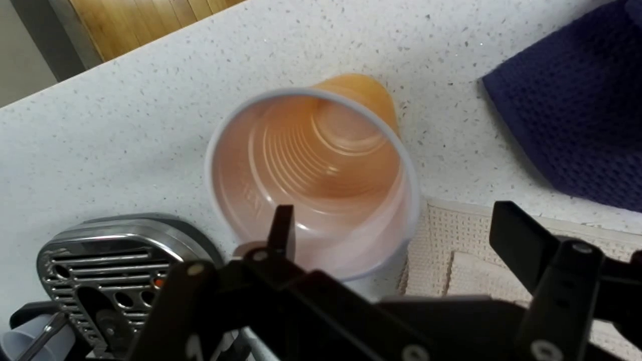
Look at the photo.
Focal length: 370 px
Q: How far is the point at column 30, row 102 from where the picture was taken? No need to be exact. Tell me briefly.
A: 328 mm or so.
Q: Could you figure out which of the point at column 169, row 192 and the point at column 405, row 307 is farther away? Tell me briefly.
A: the point at column 169, row 192
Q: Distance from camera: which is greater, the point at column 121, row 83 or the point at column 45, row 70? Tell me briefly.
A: The farther one is the point at column 45, row 70.
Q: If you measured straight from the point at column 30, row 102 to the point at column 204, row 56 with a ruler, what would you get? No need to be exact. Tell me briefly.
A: Around 185 mm, point to point.
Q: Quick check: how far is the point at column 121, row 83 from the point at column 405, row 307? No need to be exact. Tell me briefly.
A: About 295 mm.
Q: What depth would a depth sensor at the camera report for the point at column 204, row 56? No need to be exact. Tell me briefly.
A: It's roughly 269 mm from the lens.
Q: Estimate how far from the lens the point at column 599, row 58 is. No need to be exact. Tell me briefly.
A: That's 203 mm.
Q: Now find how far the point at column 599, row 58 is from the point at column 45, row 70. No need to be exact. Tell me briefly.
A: Somewhere around 1433 mm.
